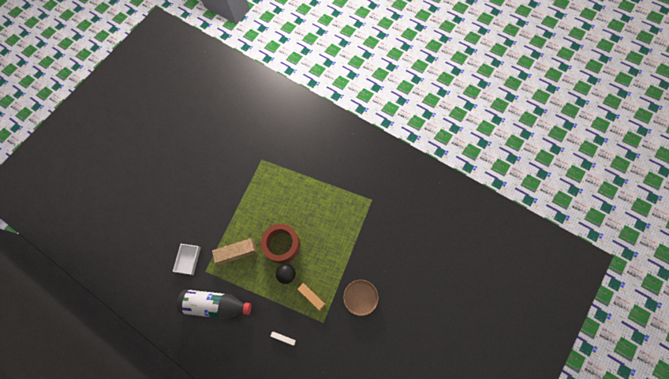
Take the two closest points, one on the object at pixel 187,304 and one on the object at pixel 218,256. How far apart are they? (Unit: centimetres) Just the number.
8.0

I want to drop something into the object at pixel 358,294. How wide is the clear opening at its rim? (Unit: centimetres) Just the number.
9.2

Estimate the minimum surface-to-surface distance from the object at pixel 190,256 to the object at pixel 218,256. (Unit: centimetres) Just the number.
5.2

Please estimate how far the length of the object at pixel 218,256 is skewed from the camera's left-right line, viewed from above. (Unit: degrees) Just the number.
17

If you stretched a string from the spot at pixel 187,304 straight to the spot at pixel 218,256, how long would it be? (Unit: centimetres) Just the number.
15.1

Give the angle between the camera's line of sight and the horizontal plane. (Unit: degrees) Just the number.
70

